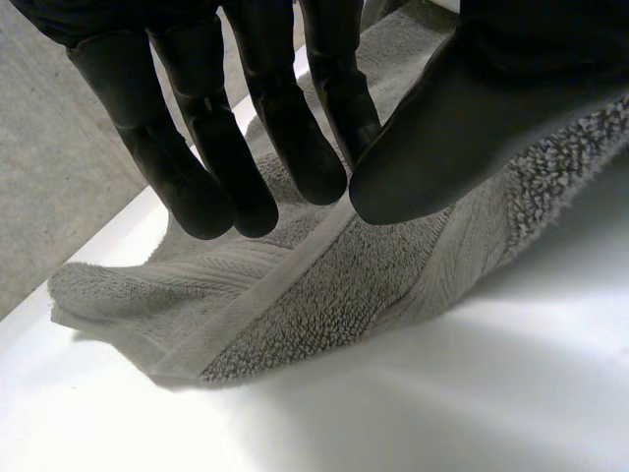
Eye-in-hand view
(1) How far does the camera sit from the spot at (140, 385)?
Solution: Approximately 22.1 cm
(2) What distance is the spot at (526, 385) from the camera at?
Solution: Approximately 11.8 cm
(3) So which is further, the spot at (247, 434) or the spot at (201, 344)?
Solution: The spot at (201, 344)
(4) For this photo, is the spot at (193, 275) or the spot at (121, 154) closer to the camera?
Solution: The spot at (193, 275)
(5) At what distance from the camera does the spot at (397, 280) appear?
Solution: Approximately 16.5 cm
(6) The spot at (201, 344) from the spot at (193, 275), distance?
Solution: Approximately 5.4 cm
